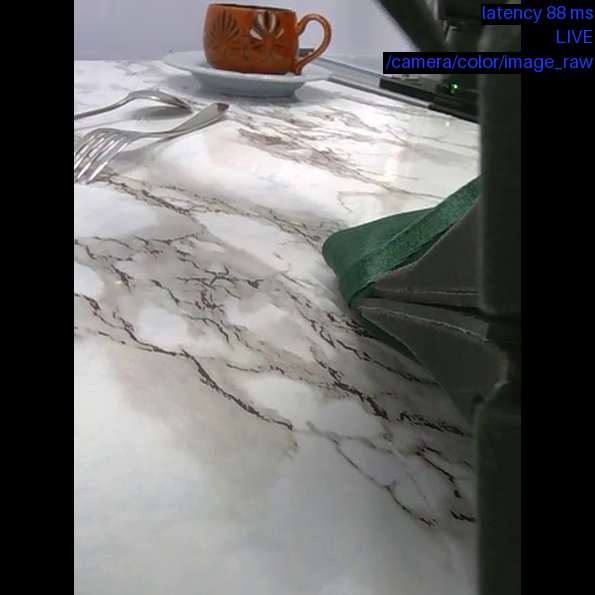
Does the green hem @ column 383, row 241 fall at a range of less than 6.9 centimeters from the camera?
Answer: No
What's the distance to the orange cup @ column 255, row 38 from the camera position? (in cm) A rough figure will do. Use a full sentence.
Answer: The range from the camera to the orange cup @ column 255, row 38 is 42 centimeters.
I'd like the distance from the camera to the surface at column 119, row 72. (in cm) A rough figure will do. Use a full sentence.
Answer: The image puts the surface at column 119, row 72 at a depth of 48 centimeters.
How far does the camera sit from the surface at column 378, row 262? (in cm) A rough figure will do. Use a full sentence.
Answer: The image puts the surface at column 378, row 262 at a depth of 16 centimeters.
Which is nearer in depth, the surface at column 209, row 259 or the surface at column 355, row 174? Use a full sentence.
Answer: For the surface at column 209, row 259 versus the surface at column 355, row 174, closer to the camera is the surface at column 209, row 259.
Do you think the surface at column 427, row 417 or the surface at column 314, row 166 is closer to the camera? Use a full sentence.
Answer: Weighing the surface at column 427, row 417 against the surface at column 314, row 166 for camera distance, the nearer is the surface at column 427, row 417.
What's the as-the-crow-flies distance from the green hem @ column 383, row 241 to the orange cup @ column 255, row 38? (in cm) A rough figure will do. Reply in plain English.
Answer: Straight-line distance, the green hem @ column 383, row 241 to the orange cup @ column 255, row 38: 32 centimeters.
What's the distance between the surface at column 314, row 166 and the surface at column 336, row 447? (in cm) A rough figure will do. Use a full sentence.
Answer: A straight line from the surface at column 314, row 166 to the surface at column 336, row 447 would be 20 centimeters long.
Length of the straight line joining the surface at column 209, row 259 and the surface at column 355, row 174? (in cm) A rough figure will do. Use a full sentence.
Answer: Measured in 3D, the distance from the surface at column 209, row 259 to the surface at column 355, row 174 is 13 centimeters.
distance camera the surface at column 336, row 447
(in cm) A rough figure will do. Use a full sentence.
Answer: In camera coordinates, the surface at column 336, row 447 has a depth of 11 centimeters.
